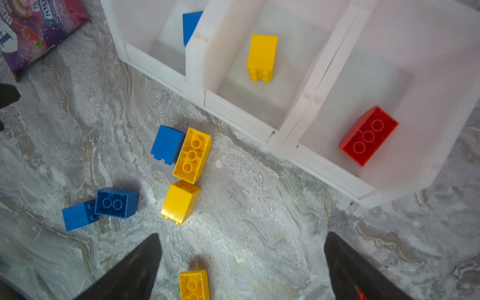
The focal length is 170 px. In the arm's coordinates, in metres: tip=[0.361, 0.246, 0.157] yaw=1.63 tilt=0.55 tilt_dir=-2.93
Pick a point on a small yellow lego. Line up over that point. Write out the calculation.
Small yellow lego: at (194, 280)
Spot straight below the gripper: (249, 194)
Gap right in the image ≈ -0.073 m
Gap up in the image ≈ -0.104 m
Image right, in the arm's axes = (cos(yaw), sin(yaw)) = (cos(1.63), sin(1.63)) = (-0.059, 0.998)
Image up, in the arm's axes = (-sin(yaw), cos(yaw)) = (-0.998, -0.059)
Move = gap right × image right + gap up × image up = -0.073 × (-0.059, 0.998) + (-0.104) × (-0.998, -0.059) = (0.108, -0.067) m
Goal = tip + move = (0.361, 0.246) + (0.108, -0.067) = (0.469, 0.179) m
Distance to move = √(0.108² + (-0.067)²) = 0.127 m
Lined up before moving (within 0.02 m)? 0.127 ≥ 0.02, so no
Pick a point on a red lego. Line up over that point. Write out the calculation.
Red lego: at (367, 134)
Spot straight below the gripper: (249, 194)
Gap right in the image ≈ 0.143 m
Gap up in the image ≈ 0.075 m
Image right, in the arm's axes = (cos(yaw), sin(yaw)) = (cos(1.63), sin(1.63)) = (-0.059, 0.998)
Image up, in the arm's axes = (-sin(yaw), cos(yaw)) = (-0.998, -0.059)
Move = gap right × image right + gap up × image up = 0.143 × (-0.059, 0.998) + 0.075 × (-0.998, -0.059) = (-0.083, 0.138) m
Goal = tip + move = (0.361, 0.246) + (-0.083, 0.138) = (0.278, 0.384) m
Distance to move = √((-0.083)² + 0.138²) = 0.161 m
Lined up before moving (within 0.02 m)? 0.161 ≥ 0.02, so no
